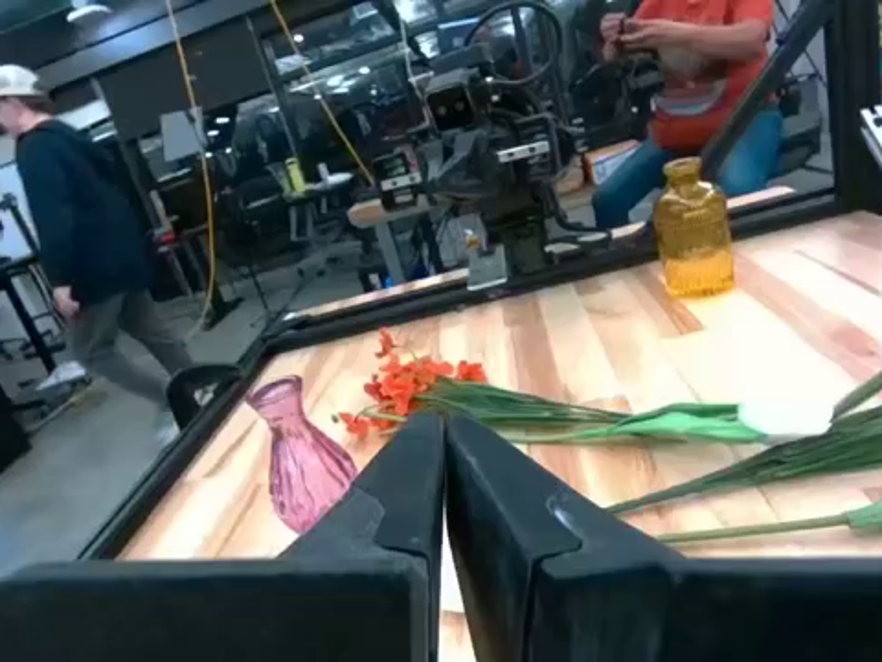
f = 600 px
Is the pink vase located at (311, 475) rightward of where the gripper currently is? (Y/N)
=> N
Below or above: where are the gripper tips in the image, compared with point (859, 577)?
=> above
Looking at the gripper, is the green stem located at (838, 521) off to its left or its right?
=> right
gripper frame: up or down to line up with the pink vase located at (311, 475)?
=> down
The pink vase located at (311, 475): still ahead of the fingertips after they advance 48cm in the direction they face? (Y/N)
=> N
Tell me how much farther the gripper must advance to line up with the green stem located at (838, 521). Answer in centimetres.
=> 14.2
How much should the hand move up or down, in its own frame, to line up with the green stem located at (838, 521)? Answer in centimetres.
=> down 12.6
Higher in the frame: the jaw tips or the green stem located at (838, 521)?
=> the jaw tips
